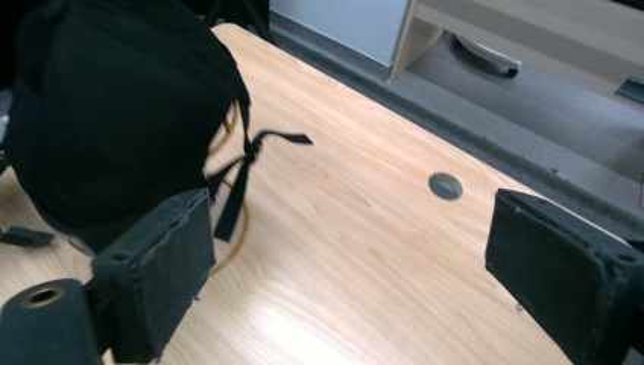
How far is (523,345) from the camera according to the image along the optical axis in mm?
348

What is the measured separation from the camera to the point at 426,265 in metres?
0.39

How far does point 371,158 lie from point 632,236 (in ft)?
4.19

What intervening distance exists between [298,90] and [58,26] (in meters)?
0.41

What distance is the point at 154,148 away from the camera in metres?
0.21

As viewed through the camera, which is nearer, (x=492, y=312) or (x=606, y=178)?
(x=492, y=312)

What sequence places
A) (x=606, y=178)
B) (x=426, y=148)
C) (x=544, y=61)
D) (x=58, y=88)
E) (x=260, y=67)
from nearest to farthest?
1. (x=58, y=88)
2. (x=426, y=148)
3. (x=260, y=67)
4. (x=544, y=61)
5. (x=606, y=178)

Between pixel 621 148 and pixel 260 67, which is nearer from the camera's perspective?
pixel 260 67

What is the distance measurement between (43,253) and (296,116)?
366 millimetres

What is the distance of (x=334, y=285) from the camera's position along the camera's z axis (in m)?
0.37

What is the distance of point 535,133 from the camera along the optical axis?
58.35 inches

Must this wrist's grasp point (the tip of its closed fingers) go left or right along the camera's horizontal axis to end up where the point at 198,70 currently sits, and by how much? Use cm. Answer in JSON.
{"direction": "left", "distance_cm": 9.0}

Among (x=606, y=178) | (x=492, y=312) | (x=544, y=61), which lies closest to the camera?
(x=492, y=312)

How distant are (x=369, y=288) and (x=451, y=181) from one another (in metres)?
0.21

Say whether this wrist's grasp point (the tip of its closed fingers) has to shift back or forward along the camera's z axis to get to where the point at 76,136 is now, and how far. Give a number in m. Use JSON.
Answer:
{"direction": "forward", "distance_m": 0.077}

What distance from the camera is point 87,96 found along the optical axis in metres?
0.19

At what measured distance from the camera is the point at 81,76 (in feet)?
0.60

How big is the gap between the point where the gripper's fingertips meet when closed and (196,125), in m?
0.15

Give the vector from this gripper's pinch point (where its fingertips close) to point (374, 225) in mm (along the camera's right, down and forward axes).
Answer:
(58, 49, 308)

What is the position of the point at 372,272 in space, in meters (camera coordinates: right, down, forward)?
(0.059, 0.105, 0.382)

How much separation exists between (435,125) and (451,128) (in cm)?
7.4

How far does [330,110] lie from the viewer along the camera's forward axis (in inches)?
21.65

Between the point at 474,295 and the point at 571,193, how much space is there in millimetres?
1215

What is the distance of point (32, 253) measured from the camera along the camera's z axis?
35.8 centimetres

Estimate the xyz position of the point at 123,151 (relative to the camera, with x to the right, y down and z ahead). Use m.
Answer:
(-0.121, -0.019, 0.201)

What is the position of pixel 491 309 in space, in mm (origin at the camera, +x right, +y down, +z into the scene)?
(191, 143, 369)

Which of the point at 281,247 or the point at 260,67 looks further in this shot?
the point at 260,67
